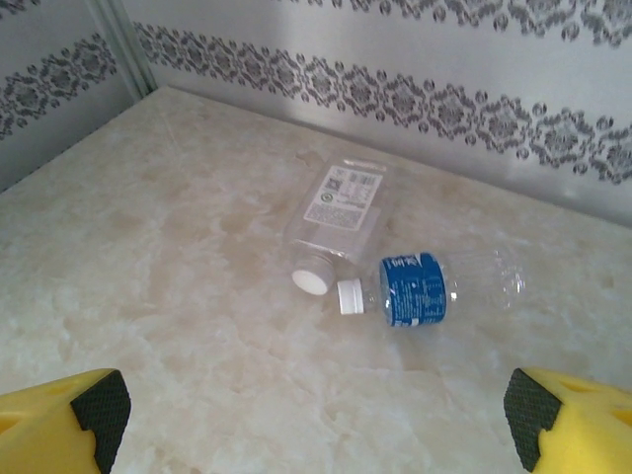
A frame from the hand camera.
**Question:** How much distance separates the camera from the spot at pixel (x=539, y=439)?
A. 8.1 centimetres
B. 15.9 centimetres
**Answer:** A. 8.1 centimetres

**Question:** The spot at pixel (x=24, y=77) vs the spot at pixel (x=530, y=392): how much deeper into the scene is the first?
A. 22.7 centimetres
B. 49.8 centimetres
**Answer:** B. 49.8 centimetres

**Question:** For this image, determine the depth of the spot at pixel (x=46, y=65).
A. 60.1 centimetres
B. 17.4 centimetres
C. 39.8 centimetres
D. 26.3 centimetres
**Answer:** A. 60.1 centimetres

